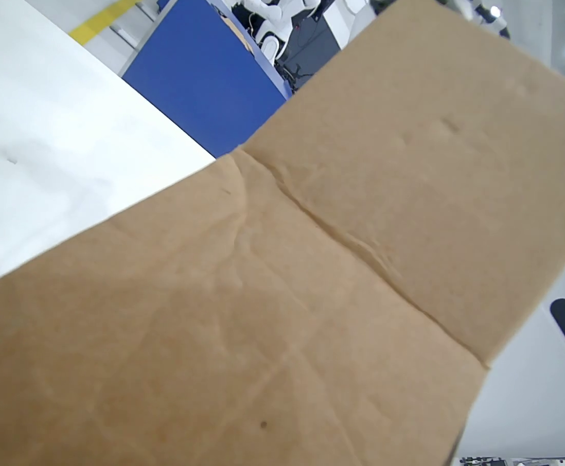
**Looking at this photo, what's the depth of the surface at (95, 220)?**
The camera is 29.6 cm from the surface at (95, 220).

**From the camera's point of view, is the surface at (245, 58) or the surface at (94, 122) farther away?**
The surface at (245, 58).

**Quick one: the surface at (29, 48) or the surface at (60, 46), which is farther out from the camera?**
Farther: the surface at (60, 46)

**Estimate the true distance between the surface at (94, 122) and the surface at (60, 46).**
Looks like 15.3 cm.

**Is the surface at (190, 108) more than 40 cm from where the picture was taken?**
Yes

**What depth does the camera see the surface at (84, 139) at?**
33.2 cm or so.

